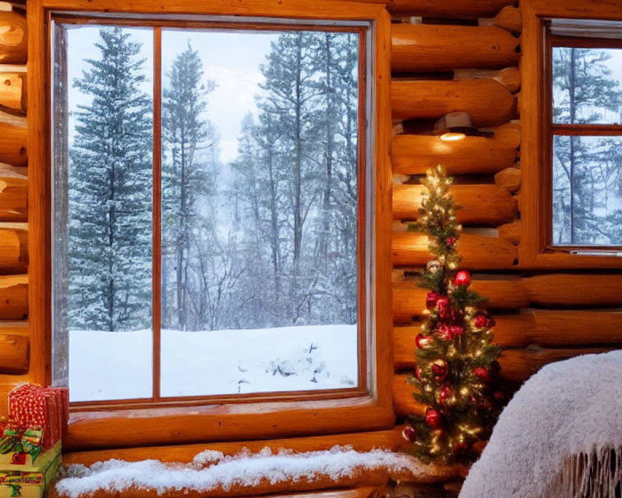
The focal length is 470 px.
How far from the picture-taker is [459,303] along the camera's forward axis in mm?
2957

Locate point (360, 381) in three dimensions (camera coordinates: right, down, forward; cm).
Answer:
(36, 96, 342)

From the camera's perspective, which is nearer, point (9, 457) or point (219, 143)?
point (9, 457)

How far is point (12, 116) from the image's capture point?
9.96 feet

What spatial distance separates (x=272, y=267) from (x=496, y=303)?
161 centimetres

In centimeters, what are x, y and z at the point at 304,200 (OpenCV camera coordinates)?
(-5, -35, 336)

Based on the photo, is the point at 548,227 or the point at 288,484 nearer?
the point at 288,484

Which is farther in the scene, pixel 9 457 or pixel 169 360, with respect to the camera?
pixel 169 360

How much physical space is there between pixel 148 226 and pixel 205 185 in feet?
1.57

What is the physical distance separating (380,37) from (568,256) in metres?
2.02

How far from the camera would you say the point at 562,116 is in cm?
355

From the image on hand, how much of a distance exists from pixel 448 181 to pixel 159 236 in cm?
197

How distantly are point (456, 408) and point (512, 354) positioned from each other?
692 millimetres

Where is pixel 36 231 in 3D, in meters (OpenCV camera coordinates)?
(-1.74, -0.11, 2.98)

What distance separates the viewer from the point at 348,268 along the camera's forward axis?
341cm

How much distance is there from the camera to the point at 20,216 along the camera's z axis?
3.03 metres

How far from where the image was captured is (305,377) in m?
3.40

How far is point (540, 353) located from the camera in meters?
3.34

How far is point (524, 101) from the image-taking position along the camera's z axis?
334 centimetres

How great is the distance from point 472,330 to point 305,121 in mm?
1809

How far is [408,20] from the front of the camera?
3338 millimetres
